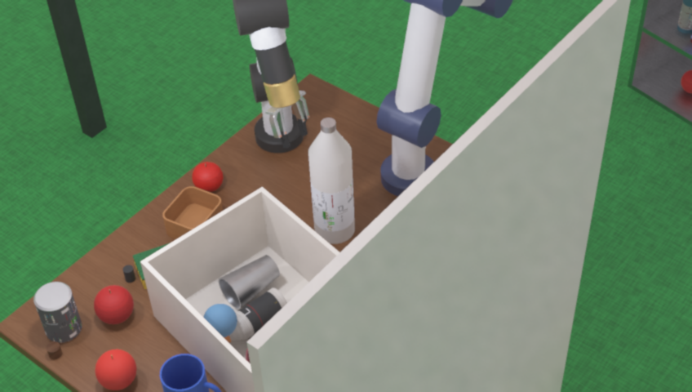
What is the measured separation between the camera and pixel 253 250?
2.387 metres

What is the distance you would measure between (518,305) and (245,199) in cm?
61.0

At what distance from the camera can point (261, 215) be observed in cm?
234.0

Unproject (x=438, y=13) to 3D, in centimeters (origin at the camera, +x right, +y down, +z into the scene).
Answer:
(18.5, -36.4, 224.0)

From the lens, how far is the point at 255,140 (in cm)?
264.5

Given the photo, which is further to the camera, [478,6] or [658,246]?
[658,246]

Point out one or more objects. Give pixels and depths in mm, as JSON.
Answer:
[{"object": "cylinder", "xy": [129, 273], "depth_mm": 2339}, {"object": "bottle", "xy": [257, 314], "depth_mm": 2218}]

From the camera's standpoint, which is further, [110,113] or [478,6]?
[110,113]

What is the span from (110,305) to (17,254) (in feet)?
4.588

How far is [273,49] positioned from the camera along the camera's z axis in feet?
7.095

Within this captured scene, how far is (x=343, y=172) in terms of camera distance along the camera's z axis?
7.465 ft

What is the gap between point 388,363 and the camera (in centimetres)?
189.3

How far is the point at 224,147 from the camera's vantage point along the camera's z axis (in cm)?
264.2

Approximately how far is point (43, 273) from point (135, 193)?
1.355ft

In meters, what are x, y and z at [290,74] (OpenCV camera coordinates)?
(-0.108, -0.238, 2.203)

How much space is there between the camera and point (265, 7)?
6.936 feet

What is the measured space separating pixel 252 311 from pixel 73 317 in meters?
0.356
